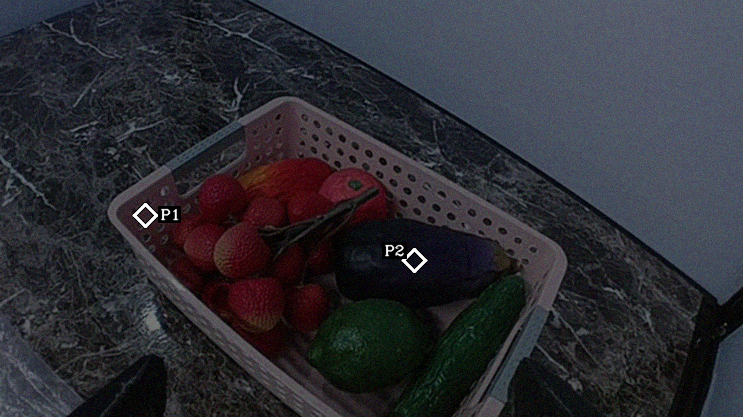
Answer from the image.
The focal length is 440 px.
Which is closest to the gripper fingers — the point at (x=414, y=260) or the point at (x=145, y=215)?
point at (x=414, y=260)

